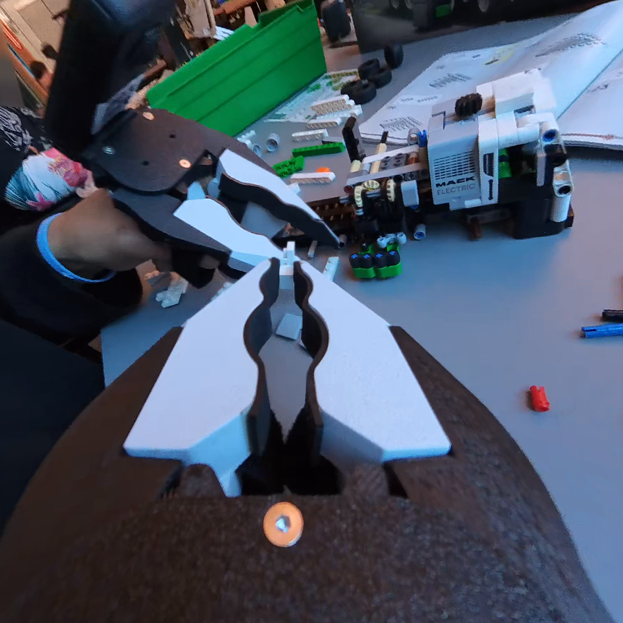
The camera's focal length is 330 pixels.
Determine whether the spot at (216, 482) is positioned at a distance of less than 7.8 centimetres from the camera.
Yep
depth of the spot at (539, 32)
35.0 centimetres
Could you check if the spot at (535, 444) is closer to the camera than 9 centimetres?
Nope
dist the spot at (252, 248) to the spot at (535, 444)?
16.5 centimetres
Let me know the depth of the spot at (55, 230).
22.9 centimetres
